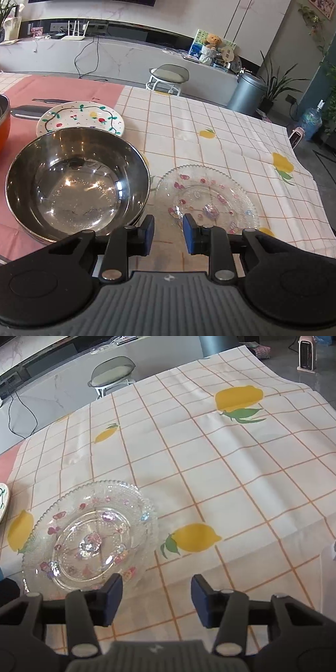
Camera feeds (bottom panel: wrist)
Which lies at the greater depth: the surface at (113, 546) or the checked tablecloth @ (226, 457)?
The checked tablecloth @ (226, 457)
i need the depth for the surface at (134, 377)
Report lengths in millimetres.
1338 millimetres
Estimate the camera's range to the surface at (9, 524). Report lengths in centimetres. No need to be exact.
29 centimetres
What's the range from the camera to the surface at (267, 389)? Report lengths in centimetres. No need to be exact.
34 centimetres
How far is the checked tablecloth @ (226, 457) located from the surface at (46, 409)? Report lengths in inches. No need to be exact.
62 inches
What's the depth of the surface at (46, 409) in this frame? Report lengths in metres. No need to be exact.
1.43 metres
